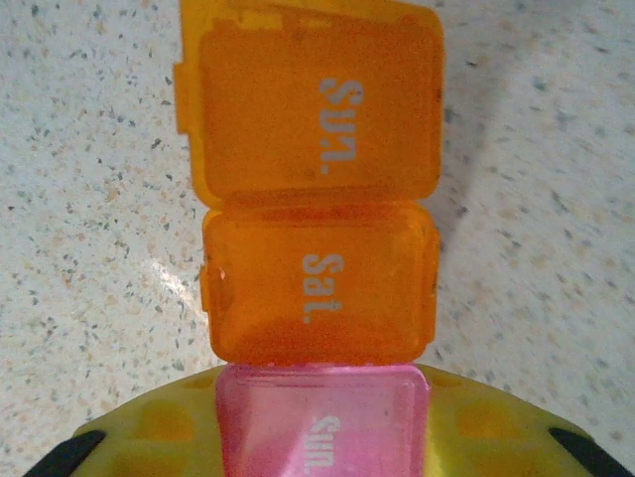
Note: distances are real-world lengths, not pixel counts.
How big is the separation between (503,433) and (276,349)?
40mm

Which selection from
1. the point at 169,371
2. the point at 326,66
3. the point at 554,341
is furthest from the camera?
the point at 169,371

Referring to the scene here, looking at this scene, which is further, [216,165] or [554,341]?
[554,341]

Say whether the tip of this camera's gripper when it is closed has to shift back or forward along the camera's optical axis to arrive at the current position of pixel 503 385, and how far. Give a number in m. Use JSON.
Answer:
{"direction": "forward", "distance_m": 0.019}

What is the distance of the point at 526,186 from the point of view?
0.365 feet

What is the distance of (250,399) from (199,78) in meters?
0.06

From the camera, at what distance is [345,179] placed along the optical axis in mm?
63

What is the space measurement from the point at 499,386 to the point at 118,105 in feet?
0.51

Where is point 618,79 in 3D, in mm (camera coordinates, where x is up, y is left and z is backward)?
(45, -83, -107)

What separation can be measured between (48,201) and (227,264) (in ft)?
0.38

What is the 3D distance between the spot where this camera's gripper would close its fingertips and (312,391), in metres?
0.03

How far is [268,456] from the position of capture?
71 mm

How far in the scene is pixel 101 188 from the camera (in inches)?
5.45

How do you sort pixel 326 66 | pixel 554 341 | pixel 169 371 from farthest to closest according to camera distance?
pixel 169 371 > pixel 554 341 > pixel 326 66

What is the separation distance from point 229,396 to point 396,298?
0.04 meters

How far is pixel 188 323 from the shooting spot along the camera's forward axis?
132 millimetres

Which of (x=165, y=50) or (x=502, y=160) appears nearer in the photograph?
(x=502, y=160)

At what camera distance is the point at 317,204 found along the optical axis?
6.4cm

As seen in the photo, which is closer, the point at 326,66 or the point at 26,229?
the point at 326,66

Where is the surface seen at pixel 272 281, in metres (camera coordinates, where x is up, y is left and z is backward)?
(-0.007, 0.008, -0.066)

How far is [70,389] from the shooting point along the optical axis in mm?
141

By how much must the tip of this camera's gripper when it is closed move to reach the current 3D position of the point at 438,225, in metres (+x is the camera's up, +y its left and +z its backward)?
(0.040, -0.034, -0.023)

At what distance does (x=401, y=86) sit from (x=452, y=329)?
0.259 feet

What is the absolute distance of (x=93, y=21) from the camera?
139 mm

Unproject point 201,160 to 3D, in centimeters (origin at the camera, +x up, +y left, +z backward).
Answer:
(1.3, 1.9, -6.4)

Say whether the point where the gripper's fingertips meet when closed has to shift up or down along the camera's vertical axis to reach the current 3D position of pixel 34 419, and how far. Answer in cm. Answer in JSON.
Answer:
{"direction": "down", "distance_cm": 3.2}

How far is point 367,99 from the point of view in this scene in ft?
0.20
